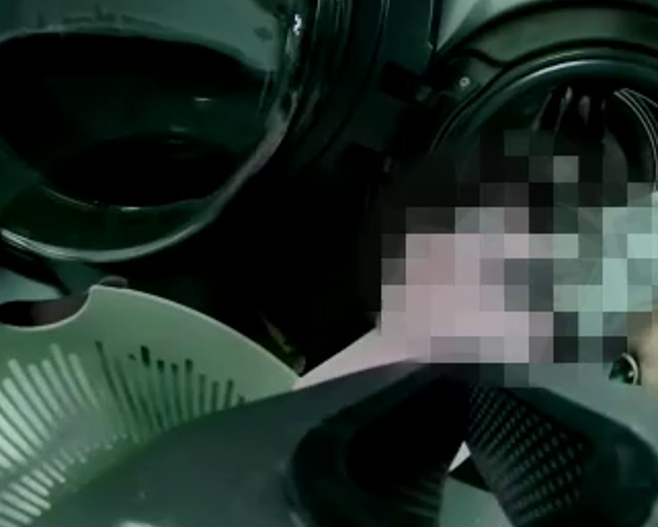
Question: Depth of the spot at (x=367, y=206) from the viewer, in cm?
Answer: approximately 35.9cm

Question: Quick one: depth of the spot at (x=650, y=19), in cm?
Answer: approximately 11.1cm

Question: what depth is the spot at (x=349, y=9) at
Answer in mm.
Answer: approximately 174mm

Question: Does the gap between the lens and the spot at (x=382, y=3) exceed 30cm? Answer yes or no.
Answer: no

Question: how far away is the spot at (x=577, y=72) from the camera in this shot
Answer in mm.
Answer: approximately 178mm

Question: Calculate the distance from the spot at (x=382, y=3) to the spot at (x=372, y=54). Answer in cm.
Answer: approximately 4.0cm

